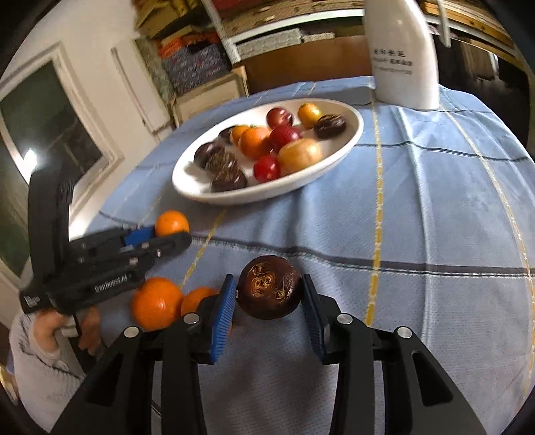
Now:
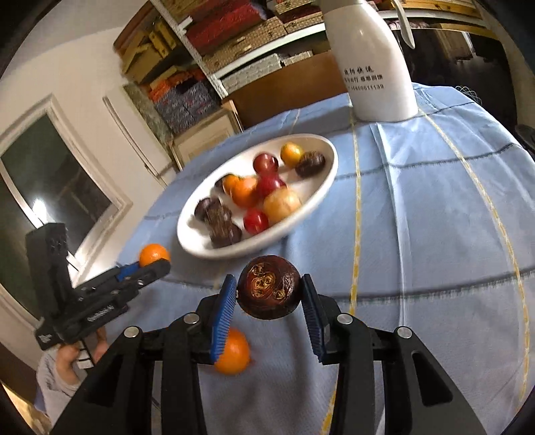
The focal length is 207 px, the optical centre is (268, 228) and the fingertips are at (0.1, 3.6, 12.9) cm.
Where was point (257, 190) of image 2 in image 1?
[271, 141]
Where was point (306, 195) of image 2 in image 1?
[325, 153]
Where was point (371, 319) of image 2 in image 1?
[396, 289]
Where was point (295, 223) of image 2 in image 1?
[311, 178]
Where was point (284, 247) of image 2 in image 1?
[297, 200]
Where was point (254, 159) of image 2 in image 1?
[268, 112]
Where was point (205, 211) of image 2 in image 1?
[208, 155]
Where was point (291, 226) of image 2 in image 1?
[306, 180]
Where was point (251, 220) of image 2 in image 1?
[263, 166]
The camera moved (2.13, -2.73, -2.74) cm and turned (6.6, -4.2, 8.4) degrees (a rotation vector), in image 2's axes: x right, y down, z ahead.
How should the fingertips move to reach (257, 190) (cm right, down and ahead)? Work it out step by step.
Match in image 1: (271, 141)
Lens distortion: too large to triangulate
Estimated depth ≈ 25.6 cm
Right of the camera = (x − centre x) × depth / focal length = (257 − 268) × 25.6 / 207 = -1.4 cm
Down from the camera = (y − centre y) × depth / focal length = (190 − 228) × 25.6 / 207 = -4.7 cm
From the fingertips = (right, down, depth) − fingertips = (-1.4, -4.7, 25.6) − (0.1, 3.6, 12.9) = (-1.5, -8.3, 12.7) cm
Would closing now pinch that exact spot? no
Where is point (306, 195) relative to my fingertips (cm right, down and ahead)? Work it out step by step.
Match in image 1: (325, 153)
Lens distortion: too large to triangulate
Estimated depth ≈ 25.0 cm
Right of the camera = (x − centre x) × depth / focal length = (306 − 268) × 25.0 / 207 = 4.6 cm
Down from the camera = (y − centre y) × depth / focal length = (195 − 228) × 25.0 / 207 = -4.0 cm
From the fingertips = (right, down, depth) − fingertips = (4.6, -4.0, 25.0) − (0.1, 3.6, 12.9) = (4.5, -7.6, 12.1) cm
Would closing now pinch that exact spot? no
